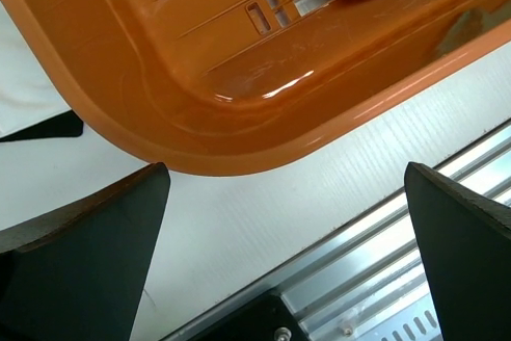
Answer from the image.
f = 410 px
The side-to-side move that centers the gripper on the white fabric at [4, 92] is 19.7 cm to the left.
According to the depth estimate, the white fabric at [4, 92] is 28.1 cm from the camera.
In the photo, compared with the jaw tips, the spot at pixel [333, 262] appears lower.
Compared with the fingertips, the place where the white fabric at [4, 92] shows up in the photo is higher.
